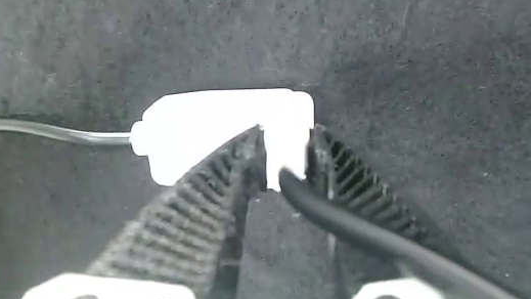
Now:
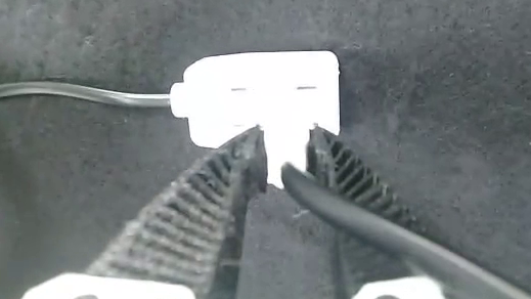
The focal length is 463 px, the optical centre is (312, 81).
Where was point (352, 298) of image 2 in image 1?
on the gripper
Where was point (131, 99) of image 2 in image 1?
[93, 138]
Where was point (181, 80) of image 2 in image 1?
[141, 119]
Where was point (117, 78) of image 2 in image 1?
[80, 114]
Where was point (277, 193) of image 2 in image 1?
hidden
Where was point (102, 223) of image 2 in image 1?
[71, 254]
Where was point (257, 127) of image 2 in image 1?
moved
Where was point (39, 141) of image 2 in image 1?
[6, 175]
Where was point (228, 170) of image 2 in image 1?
on the gripper
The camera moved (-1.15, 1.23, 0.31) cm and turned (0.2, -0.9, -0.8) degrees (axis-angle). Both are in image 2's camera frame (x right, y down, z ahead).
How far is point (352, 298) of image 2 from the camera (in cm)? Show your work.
In image 1: it moves with the camera, so can't triangulate
Estimated depth ≈ 7.7 cm
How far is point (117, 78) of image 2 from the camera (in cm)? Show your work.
In image 1: (80, 114)
Lens distortion: small
Without the rotation = (80, 114) rotated by (-0.2, 0.9, 0.8) degrees = (89, 112)
Disparity in y = 112 − 78 = 34 px
Pixels from centre = 112 − 81 = 31 px
Depth = (focal length × move down − pixels from centre × move ahead) ÷ disparity = (463 × 1.23 − 31 × 0.31) ÷ 34 = (569.49 − 9.61) ÷ 34 = 559.88 ÷ 34 = 16.5 cm
